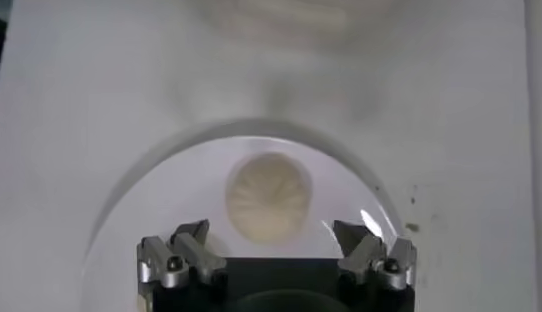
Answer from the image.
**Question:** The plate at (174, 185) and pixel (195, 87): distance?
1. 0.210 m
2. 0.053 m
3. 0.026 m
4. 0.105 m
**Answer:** 4. 0.105 m

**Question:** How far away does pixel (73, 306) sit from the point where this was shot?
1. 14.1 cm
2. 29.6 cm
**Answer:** 2. 29.6 cm

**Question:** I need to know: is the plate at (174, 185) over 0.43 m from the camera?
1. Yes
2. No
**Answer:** 2. No

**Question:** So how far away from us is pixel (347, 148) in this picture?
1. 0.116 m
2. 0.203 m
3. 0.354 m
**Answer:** 3. 0.354 m

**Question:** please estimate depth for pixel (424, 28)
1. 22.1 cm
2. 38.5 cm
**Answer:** 2. 38.5 cm

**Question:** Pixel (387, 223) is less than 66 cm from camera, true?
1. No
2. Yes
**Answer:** 2. Yes

